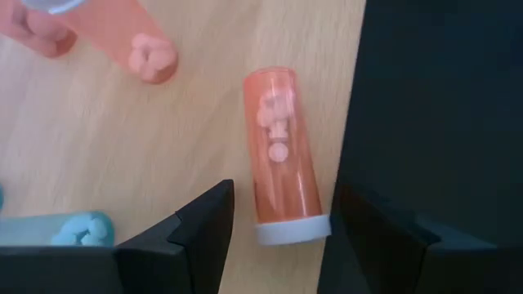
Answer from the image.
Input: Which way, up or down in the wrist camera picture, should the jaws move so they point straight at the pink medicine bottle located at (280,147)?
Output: up
